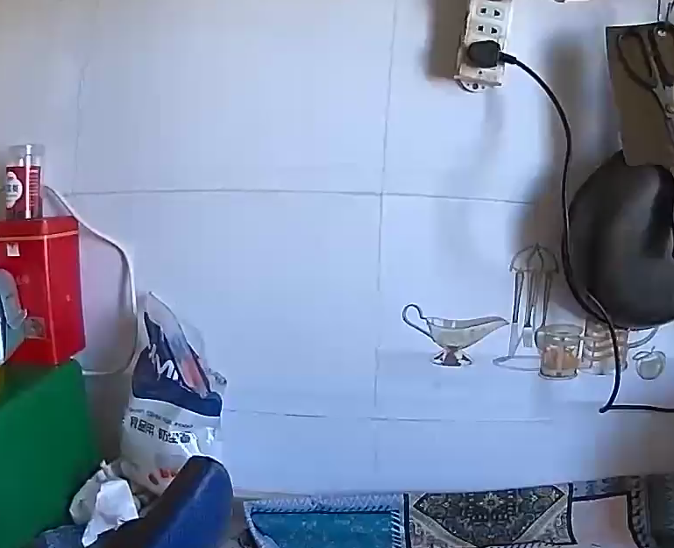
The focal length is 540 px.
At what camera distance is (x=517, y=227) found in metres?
0.639

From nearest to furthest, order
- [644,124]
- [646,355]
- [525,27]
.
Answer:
[644,124], [525,27], [646,355]

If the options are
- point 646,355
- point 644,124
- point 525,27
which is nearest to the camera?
point 644,124

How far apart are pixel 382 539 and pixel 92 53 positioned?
2.599 ft

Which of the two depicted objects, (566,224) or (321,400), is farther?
(321,400)

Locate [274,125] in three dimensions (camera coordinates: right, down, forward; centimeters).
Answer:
(-8.2, -18.3, 65.4)

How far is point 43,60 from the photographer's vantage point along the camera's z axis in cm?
67.6

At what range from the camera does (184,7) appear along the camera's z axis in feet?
2.106

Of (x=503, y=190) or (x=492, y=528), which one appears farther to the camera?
(x=492, y=528)

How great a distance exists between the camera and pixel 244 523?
70.8cm

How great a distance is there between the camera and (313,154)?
2.148 feet

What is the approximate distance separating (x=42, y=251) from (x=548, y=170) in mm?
651

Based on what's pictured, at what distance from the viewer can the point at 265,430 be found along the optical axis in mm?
720

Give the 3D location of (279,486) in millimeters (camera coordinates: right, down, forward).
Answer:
(-93, 299, 731)

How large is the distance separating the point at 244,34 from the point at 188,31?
0.081 meters

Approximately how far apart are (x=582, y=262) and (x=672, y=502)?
399 mm

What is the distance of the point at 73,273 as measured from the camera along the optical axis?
694mm

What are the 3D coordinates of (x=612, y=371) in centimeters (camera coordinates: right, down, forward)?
(37.0, 13.1, 65.4)

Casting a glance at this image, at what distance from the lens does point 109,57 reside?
0.664 metres

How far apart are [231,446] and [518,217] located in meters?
0.498

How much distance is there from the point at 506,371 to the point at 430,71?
15.58 inches

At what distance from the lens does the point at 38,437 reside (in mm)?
568

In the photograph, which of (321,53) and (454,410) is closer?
(321,53)
